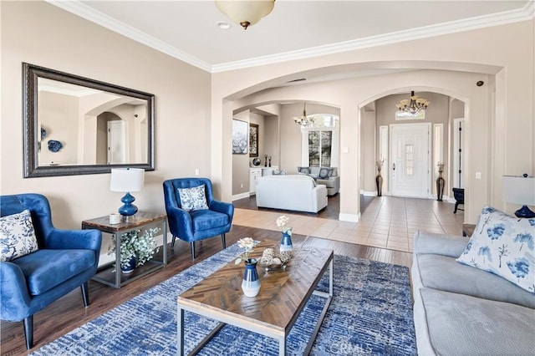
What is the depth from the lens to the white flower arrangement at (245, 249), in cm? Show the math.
Edges: (245, 237), (245, 261)
Real span parallel to the image plane ~ 16.9 cm
Apparent span = 261 - 237 = 24 px
Focal length ~ 280 px
Depth = focal length * real span / apparent span = 280 * 16.9 / 24 = 197.2 cm
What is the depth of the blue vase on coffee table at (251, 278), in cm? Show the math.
Edges: (251, 258), (250, 297)
Real span parallel to the image plane ~ 23.3 cm
Apparent span = sqrt((251 - 250)**2 + (297 - 258)**2) = 39 px
Depth = focal length * real span / apparent span = 280 * 23.3 / 39 = 167.3 cm
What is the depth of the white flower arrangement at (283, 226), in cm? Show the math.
Edges: (284, 215), (289, 235)
Real span parallel to the image plane ~ 18.2 cm
Apparent span = sqrt((289 - 284)**2 + (235 - 215)**2) = 21 px
Depth = focal length * real span / apparent span = 280 * 18.2 / 21 = 242.7 cm
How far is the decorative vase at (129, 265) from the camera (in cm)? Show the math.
Edges: (121, 271), (136, 260)
Real span parallel to the image plane ~ 20.5 cm
Apparent span = sqrt((136 - 121)**2 + (271 - 260)**2) = 19 px
Depth = focal length * real span / apparent span = 280 * 20.5 / 19 = 302.1 cm
